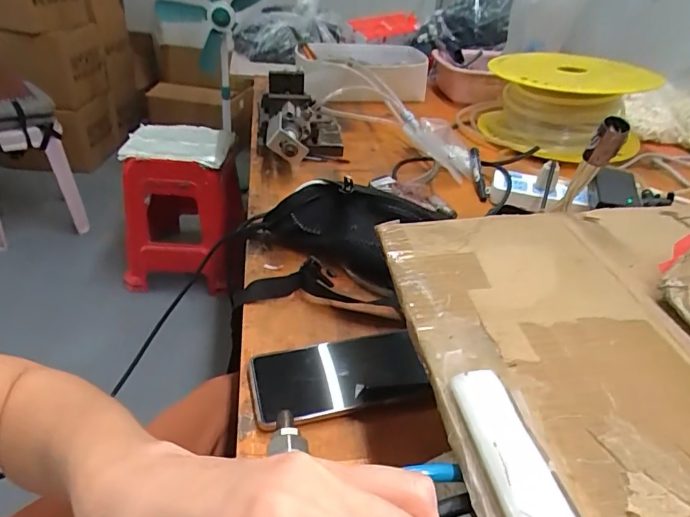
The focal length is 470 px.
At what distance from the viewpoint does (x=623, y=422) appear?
23.5 cm

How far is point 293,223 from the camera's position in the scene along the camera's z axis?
0.56 metres

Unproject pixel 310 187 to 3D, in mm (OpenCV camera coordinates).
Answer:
(-40, -83, 545)

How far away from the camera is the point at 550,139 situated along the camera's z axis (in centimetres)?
89.5

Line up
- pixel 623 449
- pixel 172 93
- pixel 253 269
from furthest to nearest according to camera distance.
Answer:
pixel 172 93 > pixel 253 269 > pixel 623 449

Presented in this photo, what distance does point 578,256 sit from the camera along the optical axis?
14.08 inches

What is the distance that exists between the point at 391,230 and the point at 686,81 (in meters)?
1.01

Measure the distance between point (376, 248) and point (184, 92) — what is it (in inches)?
93.95

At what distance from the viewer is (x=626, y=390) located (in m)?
0.25

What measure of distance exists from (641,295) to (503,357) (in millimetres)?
123

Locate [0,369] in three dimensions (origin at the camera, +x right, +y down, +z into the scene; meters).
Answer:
(-0.227, 0.073, 0.310)

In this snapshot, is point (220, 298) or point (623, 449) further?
point (220, 298)

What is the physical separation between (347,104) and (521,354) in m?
0.88

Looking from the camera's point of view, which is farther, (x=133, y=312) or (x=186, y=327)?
(x=133, y=312)

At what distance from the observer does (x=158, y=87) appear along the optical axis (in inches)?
99.57

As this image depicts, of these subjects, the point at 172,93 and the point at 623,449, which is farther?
the point at 172,93

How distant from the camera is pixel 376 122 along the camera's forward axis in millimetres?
924

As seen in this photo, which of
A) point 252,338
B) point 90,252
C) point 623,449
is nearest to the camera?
point 623,449

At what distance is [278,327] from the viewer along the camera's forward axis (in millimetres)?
479

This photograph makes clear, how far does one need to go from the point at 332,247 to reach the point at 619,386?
1.152ft

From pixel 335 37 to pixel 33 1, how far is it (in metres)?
1.48

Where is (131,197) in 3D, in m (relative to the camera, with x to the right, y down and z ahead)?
(-0.681, -0.193, 1.495)

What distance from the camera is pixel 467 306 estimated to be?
309mm
